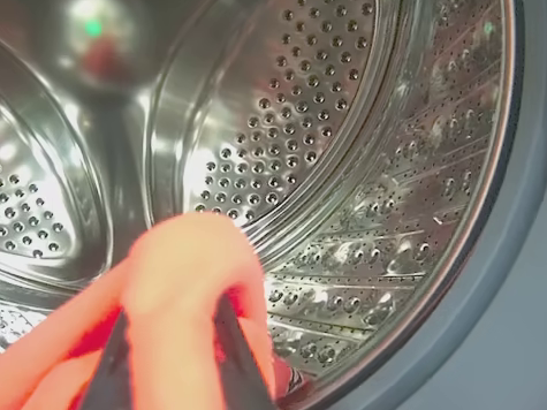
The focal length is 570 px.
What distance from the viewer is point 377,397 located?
211 millimetres

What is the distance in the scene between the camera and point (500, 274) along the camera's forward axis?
0.178 metres

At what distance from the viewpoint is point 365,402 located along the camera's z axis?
215 mm

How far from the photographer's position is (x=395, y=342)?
8.63 inches

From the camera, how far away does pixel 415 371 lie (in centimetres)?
20.4

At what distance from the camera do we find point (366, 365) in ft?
0.739

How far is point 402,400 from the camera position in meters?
0.202
